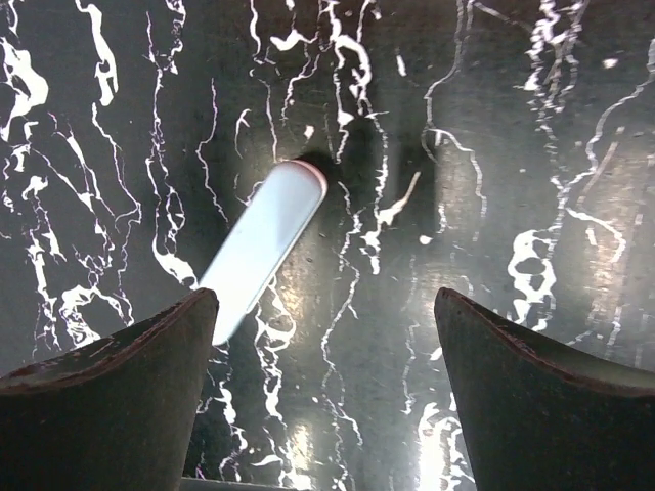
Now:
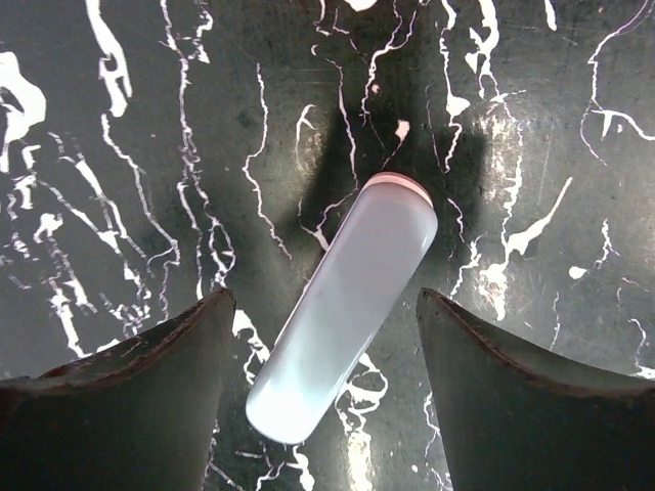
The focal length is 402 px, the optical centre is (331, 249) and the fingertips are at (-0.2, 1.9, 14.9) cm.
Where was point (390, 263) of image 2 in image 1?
[287, 214]
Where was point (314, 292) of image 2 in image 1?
[235, 230]
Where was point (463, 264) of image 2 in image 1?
[349, 230]
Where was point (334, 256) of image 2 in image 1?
[250, 208]
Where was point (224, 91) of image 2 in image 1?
[187, 95]
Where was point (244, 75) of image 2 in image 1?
[202, 85]
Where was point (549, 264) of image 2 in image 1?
[407, 233]
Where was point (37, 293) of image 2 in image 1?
[16, 242]
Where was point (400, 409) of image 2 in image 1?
[304, 348]
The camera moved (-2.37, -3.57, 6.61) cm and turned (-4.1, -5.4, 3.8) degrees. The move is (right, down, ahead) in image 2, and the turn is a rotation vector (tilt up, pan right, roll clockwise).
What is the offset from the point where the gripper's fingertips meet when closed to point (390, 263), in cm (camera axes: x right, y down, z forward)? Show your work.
In image 1: (287, 214)
Lens distortion: small
With the camera's turn undone = (287, 214) rotated by (4.1, 5.4, -3.8) degrees = (322, 187)
Shift in y = 187 − 263 = -76 px
Pixels from centre = 187 − 249 = -62 px
Depth = (focal length × move down − pixels from centre × move ahead) ÷ shift = (402 × (-3.57) − (-62) × 6.61) ÷ (-76) = (-1435.14 − (-409.82)) ÷ (-76) = -1025.32 ÷ (-76) = 13.5 cm
Right of the camera = (x − centre x) × depth ÷ focal length = (390 − 331) × 13.5 ÷ 402 = 2.0 cm
Down from the camera = (y − centre y) × depth ÷ focal length = (263 − 249) × 13.5 ÷ 402 = 0.5 cm
Offset = (right, down, depth) − fingertips = (2.0, 0.5, 13.5) − (-0.2, 1.9, 14.9) = (2.2, -1.4, -1.4) cm
Between the fingers? no
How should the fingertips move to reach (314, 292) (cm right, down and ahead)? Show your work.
In image 1: (235, 230)
Lens distortion: small
With the camera's turn undone = (235, 230) rotated by (4.1, 5.4, -3.8) degrees = (272, 207)
Shift in y = 207 − 292 = -85 px
Pixels from centre = 207 − 249 = -42 px
Depth = (focal length × move down − pixels from centre × move ahead) ÷ shift = (402 × (-3.57) − (-42) × 6.61) ÷ (-85) = (-1435.14 − (-277.62)) ÷ (-85) = -1157.52 ÷ (-85) = 13.6 cm
Right of the camera = (x − centre x) × depth ÷ focal length = (314 − 331) × 13.6 ÷ 402 = -0.6 cm
Down from the camera = (y − centre y) × depth ÷ focal length = (292 − 249) × 13.6 ÷ 402 = 1.5 cm
Offset = (right, down, depth) − fingertips = (-0.6, 1.5, 13.6) − (-0.2, 1.9, 14.9) = (-0.4, -0.4, -1.3) cm
Between the fingers? maybe
